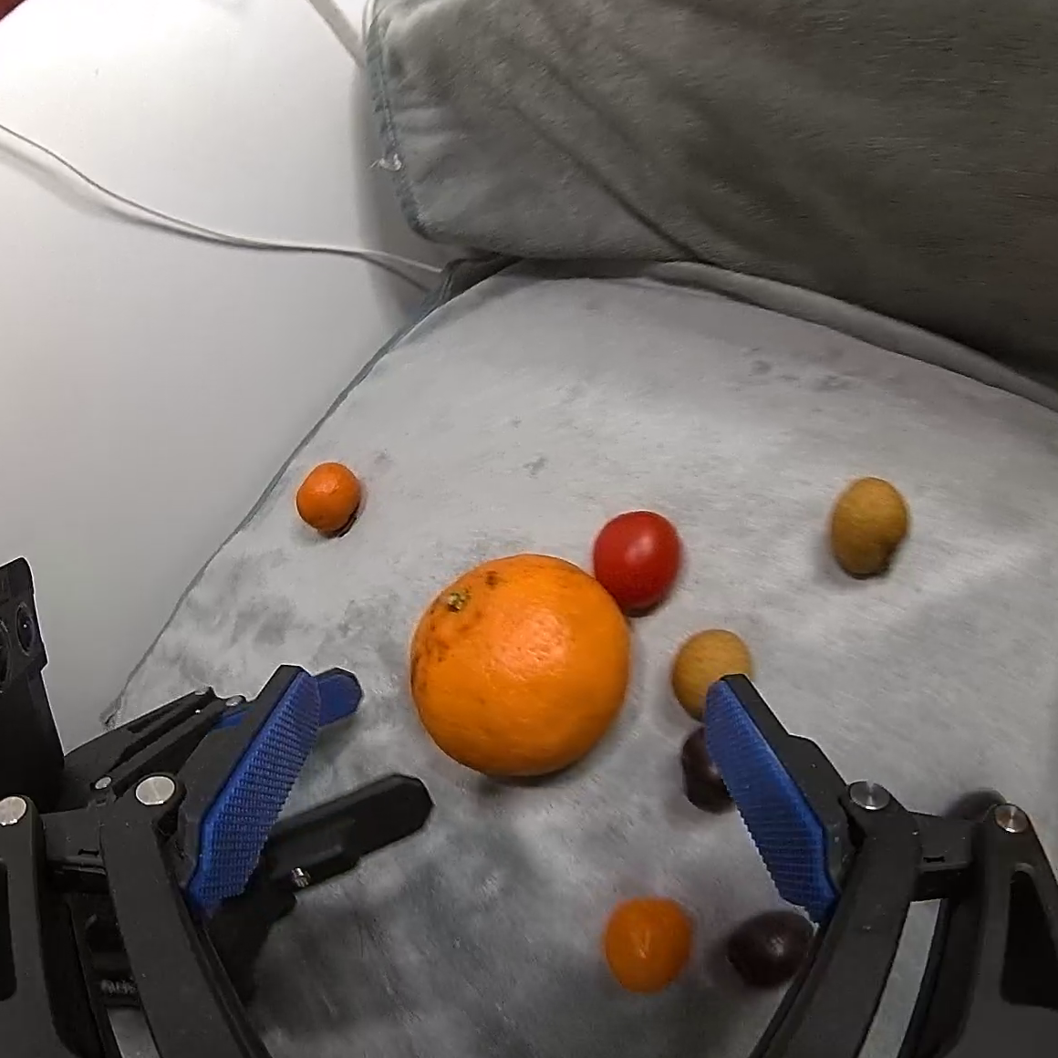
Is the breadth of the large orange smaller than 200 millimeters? Yes.
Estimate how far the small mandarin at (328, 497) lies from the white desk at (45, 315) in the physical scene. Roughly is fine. Looks like 214 millimeters.
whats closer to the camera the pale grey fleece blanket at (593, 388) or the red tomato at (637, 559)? The red tomato is closest.
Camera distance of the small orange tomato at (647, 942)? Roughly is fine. Looks like 115 millimeters.
